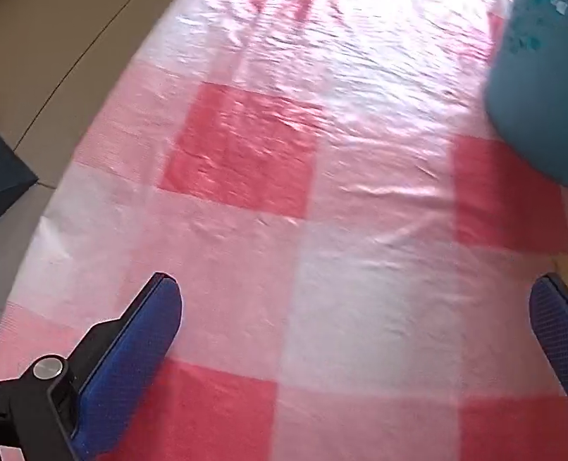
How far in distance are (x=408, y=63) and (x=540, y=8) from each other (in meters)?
0.075

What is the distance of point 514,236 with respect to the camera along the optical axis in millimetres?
148

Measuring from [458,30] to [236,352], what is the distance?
0.673 feet

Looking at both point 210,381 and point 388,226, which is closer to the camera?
point 210,381

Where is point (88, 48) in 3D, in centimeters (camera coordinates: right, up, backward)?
(-43.7, 36.7, -80.9)

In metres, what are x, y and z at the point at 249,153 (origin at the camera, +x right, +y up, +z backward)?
(-0.013, 0.028, -0.159)

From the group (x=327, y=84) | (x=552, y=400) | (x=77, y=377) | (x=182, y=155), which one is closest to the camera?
(x=77, y=377)

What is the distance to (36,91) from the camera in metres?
0.745

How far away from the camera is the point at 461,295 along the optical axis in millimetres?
136

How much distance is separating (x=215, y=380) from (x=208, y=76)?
122 millimetres

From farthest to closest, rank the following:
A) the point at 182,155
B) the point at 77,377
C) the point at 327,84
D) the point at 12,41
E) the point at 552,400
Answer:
the point at 12,41 → the point at 327,84 → the point at 182,155 → the point at 552,400 → the point at 77,377

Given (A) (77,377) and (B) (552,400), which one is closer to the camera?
(A) (77,377)

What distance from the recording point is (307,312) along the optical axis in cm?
13.2

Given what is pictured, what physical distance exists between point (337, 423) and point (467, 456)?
4.1 cm

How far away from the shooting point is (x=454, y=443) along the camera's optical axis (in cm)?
11.2

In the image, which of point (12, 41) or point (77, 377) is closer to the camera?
point (77, 377)

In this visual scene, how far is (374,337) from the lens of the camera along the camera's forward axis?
0.129 metres

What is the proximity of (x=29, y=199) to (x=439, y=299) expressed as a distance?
0.678 meters

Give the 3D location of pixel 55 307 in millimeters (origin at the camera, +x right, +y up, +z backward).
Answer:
(-73, -27, -123)

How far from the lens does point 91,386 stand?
0.248 feet

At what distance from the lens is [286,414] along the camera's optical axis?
0.116 meters

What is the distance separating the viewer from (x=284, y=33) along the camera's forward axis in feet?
0.637

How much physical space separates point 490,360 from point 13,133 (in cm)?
83.8
